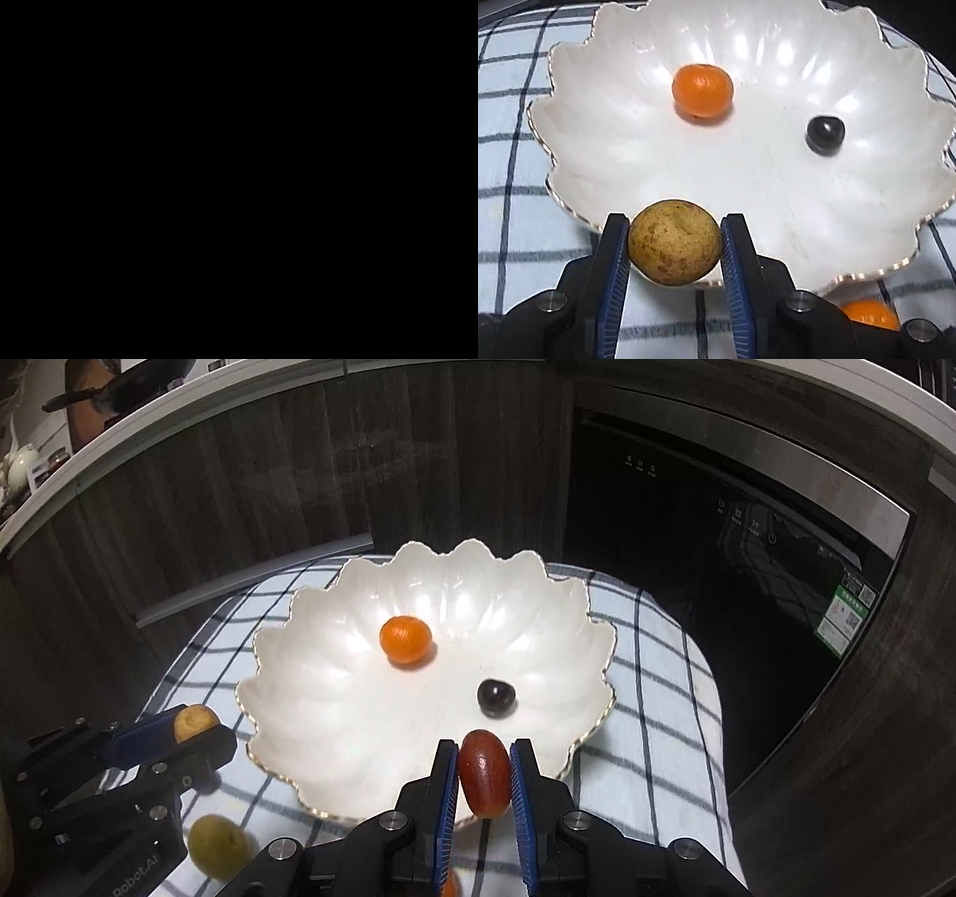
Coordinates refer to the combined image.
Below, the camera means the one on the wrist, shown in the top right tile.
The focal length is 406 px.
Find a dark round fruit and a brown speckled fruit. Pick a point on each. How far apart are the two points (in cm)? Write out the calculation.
Dark round fruit: pixel (825, 133), depth ≈ 28.0 cm
Brown speckled fruit: pixel (674, 242), depth ≈ 10.9 cm
Offset across the image ≈ 11.3 cm
Depth offset = 28.0 − 10.9 = 17.1 cm
Distance = √(offset across the image² + depth offset²) = √(11.3² + 17.1²) = 20.5 cm
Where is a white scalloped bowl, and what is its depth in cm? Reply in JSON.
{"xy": [878, 202], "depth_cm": 24.8}
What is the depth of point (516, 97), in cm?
34.3
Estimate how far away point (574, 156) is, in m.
0.251
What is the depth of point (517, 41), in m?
0.401
